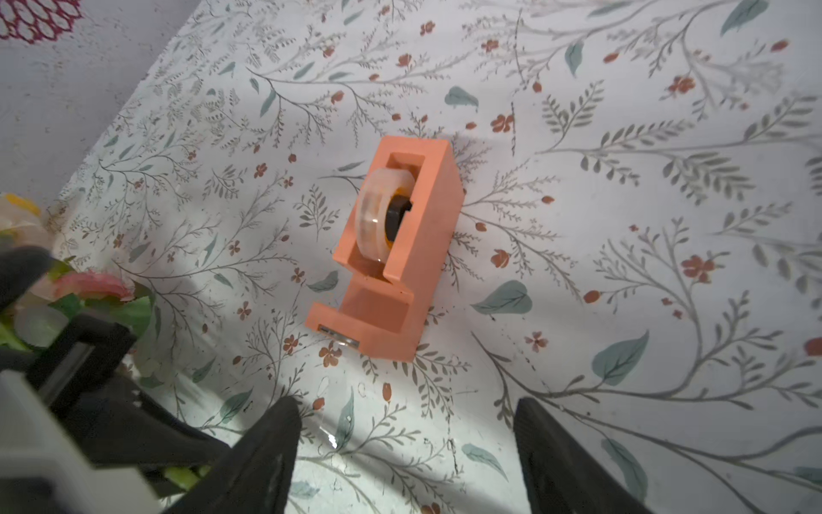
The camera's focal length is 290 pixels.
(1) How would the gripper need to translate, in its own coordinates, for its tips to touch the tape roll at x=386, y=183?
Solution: 12 millimetres left, 52 millimetres up, 83 millimetres forward.
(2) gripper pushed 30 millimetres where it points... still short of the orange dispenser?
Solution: Yes.
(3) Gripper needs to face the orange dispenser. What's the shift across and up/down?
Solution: 6 millimetres left, 31 millimetres up.
